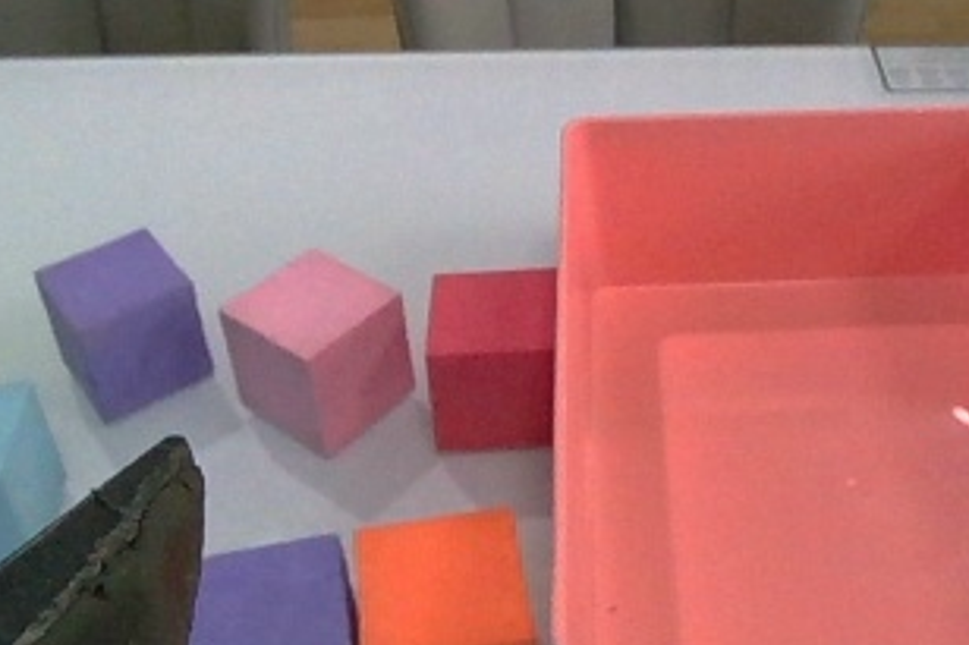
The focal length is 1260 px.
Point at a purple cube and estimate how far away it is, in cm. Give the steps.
Location: (117, 300)
Endpoints: (97, 246), (158, 398)
Size in pixels = √((158 − 97)² + (398 − 246)²) = 164 px
Real size ≈ 8.1 cm
Depth = focal length × real size ÷ size in pixels = 1260 × 8.1 ÷ 164 = 62.2 cm
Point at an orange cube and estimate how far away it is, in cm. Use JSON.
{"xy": [445, 608], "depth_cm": 43.6}
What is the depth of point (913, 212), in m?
0.669
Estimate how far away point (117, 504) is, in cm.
8.8
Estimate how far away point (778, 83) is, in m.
0.914
